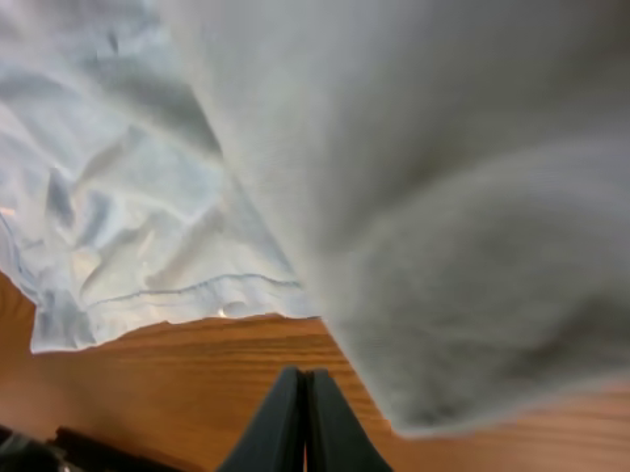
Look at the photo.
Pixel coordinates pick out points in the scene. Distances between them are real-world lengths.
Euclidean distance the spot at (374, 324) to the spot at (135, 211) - 0.112 m
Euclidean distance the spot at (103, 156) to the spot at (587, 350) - 0.195 m
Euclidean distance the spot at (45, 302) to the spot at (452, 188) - 0.255 m
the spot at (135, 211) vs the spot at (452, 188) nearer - the spot at (452, 188)
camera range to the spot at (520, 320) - 0.144 m
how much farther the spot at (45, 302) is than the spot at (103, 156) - 0.087 m
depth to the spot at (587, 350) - 0.143 m
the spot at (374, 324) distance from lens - 0.165 m
